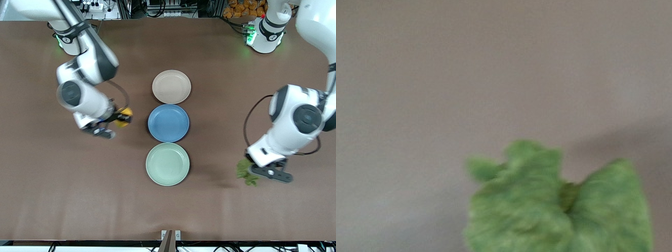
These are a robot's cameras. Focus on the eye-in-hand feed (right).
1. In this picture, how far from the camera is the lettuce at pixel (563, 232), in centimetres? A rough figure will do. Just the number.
16
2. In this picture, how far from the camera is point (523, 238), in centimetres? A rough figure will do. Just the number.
16
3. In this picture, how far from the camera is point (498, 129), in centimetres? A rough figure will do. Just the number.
38
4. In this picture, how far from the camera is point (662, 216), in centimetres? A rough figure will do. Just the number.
34
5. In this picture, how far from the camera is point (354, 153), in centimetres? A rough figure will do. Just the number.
40
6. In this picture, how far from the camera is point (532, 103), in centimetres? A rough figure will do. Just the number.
38
